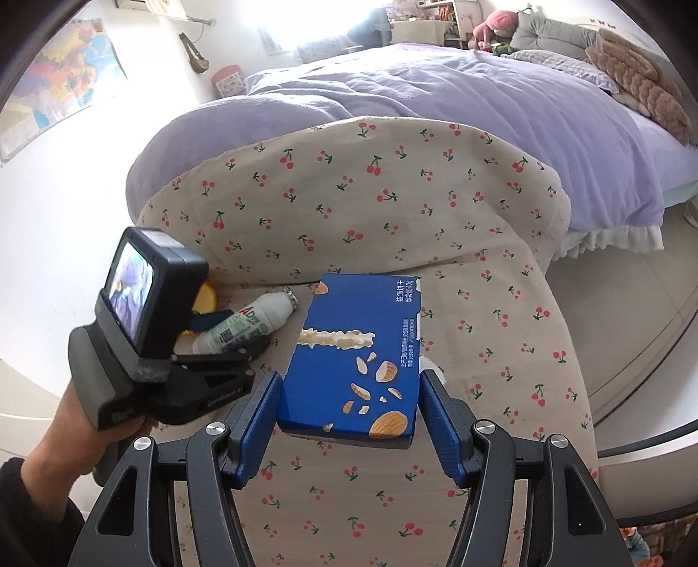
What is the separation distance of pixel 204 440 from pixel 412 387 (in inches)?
3.12

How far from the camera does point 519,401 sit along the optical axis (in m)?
0.174

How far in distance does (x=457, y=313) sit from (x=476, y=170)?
0.145 meters

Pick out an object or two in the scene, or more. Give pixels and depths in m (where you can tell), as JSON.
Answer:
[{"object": "white wall", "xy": [43, 218]}, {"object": "blue biscuit box", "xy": [358, 353], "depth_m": 0.117}, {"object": "purple duvet", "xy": [457, 87], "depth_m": 0.232}]

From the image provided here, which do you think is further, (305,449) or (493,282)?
(493,282)

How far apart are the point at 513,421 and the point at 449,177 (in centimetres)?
22.2

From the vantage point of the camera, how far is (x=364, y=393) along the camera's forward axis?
0.104 meters

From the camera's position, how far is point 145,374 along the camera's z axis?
112 mm

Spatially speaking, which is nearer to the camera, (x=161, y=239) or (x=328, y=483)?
(x=161, y=239)

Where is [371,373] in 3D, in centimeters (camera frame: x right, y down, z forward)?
(0.9, 2.8, 11.0)

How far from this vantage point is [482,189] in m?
0.242

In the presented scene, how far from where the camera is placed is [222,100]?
212 mm

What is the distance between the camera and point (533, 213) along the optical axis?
23.2cm

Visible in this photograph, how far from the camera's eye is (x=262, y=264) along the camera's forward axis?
257 millimetres

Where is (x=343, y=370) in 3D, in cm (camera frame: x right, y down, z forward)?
(-0.3, 2.7, 11.2)

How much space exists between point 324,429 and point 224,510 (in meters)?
0.056

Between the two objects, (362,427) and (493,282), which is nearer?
(362,427)

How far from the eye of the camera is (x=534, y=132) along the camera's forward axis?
0.225 meters
